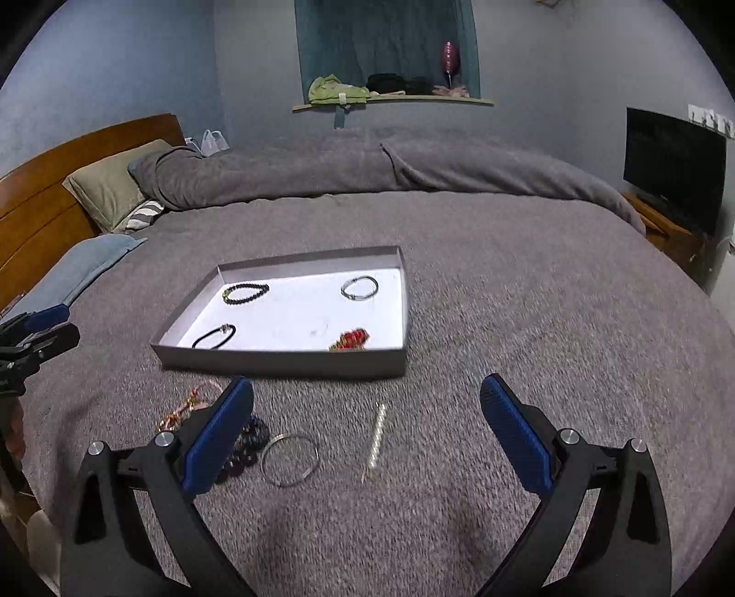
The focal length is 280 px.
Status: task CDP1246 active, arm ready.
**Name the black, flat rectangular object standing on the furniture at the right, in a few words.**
A flat-screen television

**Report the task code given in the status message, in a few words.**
CDP1246

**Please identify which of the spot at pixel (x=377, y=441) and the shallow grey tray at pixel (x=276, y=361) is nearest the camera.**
the spot at pixel (x=377, y=441)

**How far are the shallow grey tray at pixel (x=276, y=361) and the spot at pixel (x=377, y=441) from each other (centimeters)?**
11.3cm

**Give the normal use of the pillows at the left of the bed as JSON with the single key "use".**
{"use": "resting the head while lying down"}

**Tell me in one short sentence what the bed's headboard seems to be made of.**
The headboard seems to be made of wood.

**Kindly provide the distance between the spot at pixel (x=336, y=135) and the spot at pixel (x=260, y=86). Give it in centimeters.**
141.8cm

